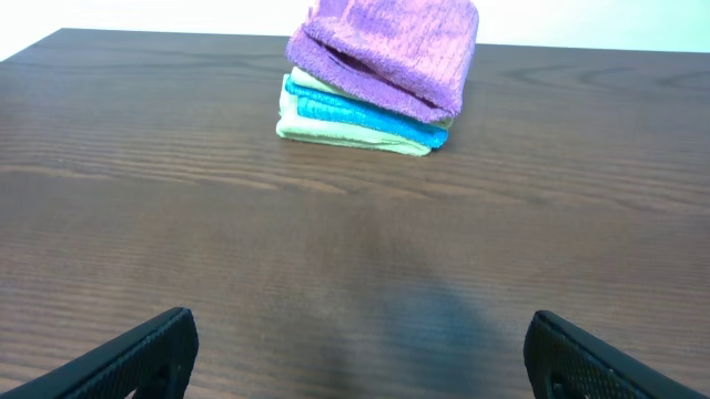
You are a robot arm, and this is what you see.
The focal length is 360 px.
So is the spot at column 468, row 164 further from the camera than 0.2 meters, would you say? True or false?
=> true
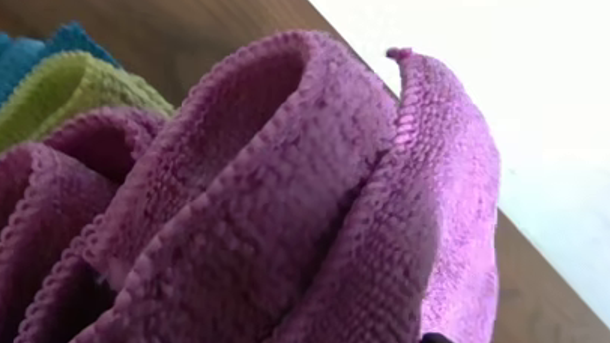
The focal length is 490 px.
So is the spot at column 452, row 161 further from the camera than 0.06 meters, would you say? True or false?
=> true
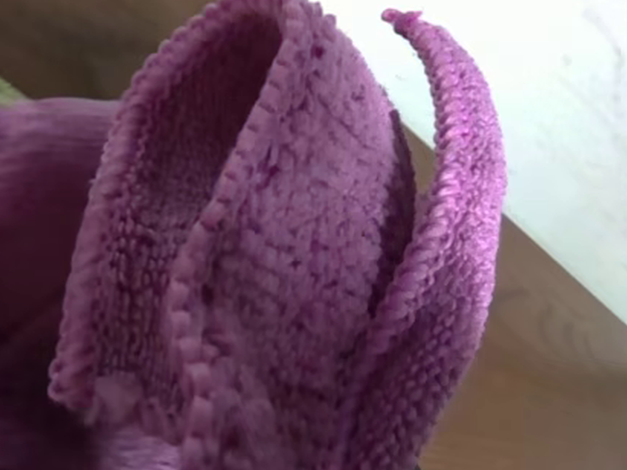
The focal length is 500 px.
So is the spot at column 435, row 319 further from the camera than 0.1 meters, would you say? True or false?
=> false
